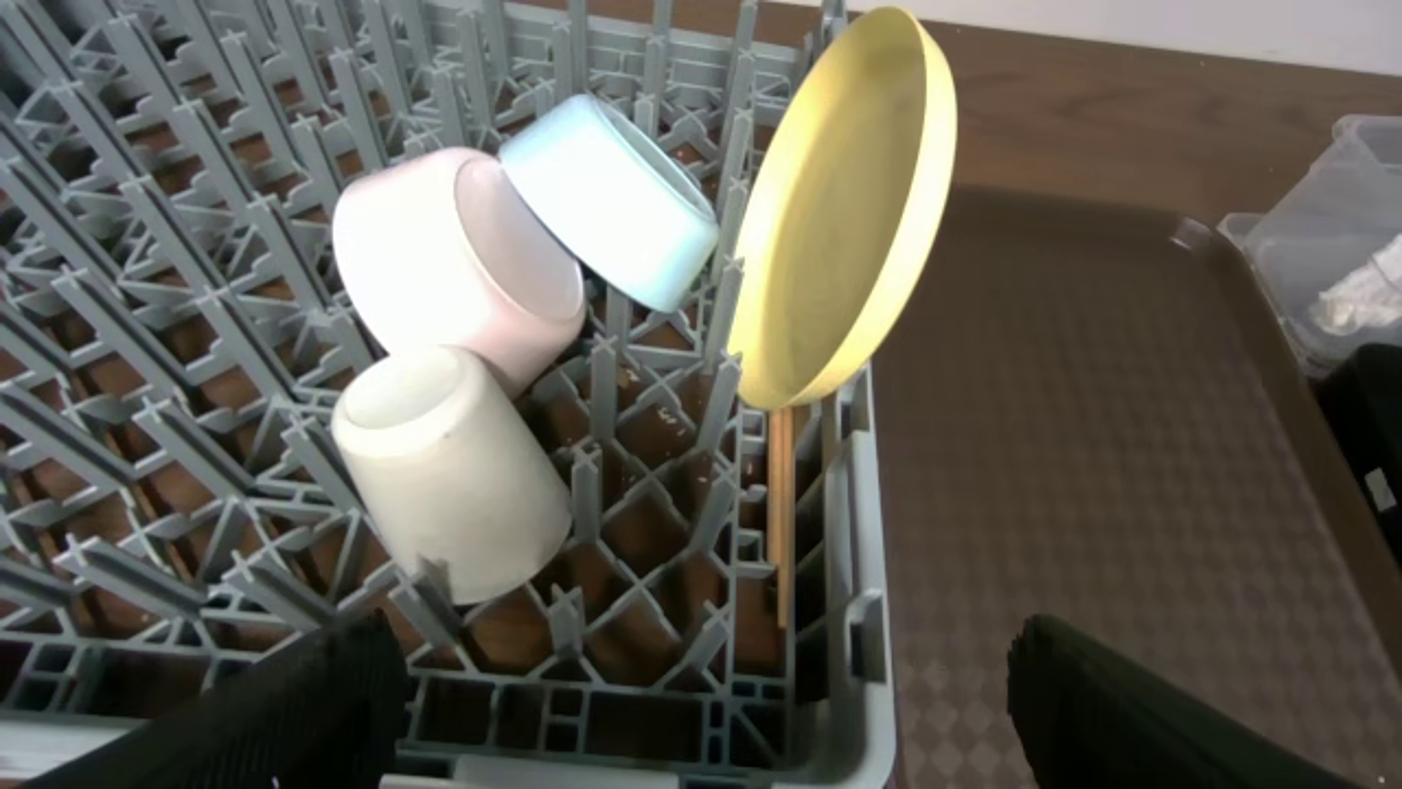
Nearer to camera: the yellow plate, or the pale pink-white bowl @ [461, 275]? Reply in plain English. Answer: The pale pink-white bowl.
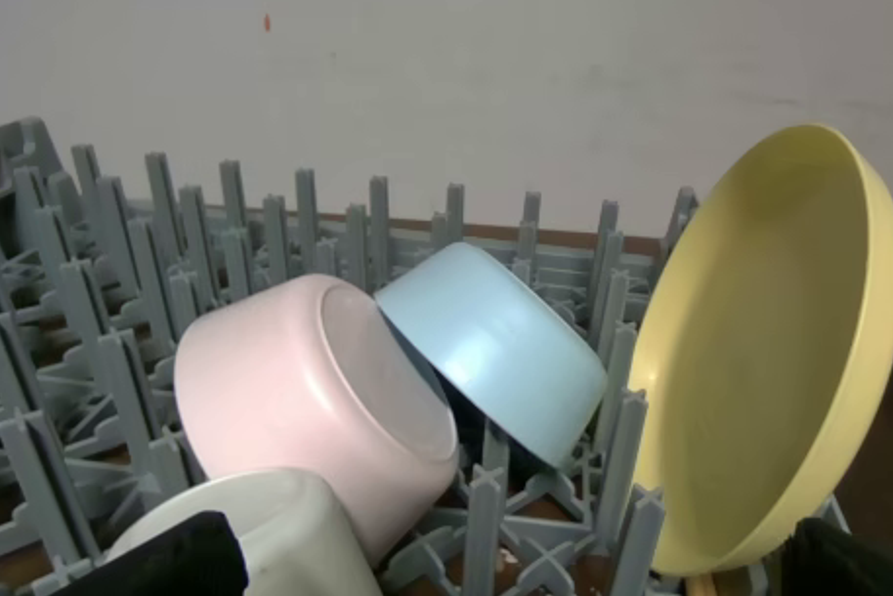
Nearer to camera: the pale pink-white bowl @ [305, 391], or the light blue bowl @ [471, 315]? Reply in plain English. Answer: The pale pink-white bowl.
